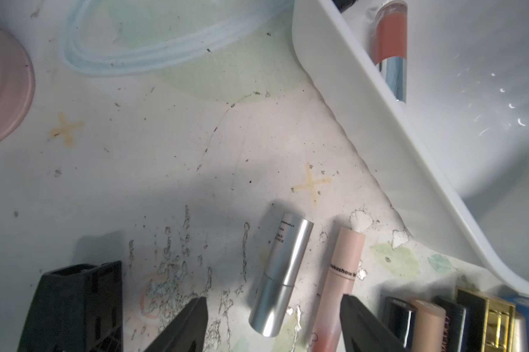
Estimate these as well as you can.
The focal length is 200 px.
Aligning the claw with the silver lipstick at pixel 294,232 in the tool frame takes 1.4 cm right and 0.2 cm up.
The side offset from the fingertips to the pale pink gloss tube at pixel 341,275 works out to 4.8 cm right.
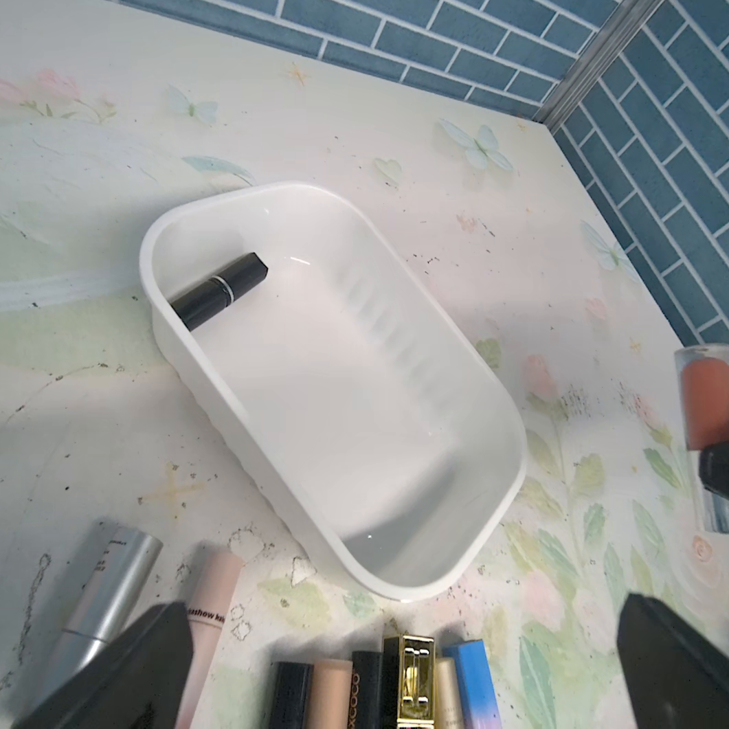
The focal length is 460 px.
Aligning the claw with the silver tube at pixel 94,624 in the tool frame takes 13.4 cm left and 10.4 cm down.
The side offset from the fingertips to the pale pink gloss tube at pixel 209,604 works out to 9.4 cm left.
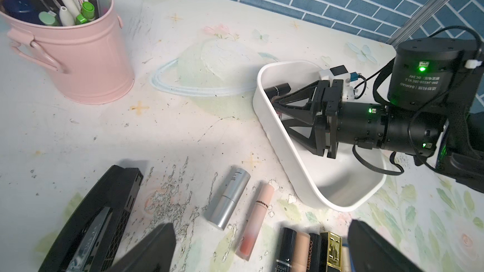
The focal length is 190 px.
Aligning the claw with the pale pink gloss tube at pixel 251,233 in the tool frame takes 1.3 cm left and 14.6 cm down.
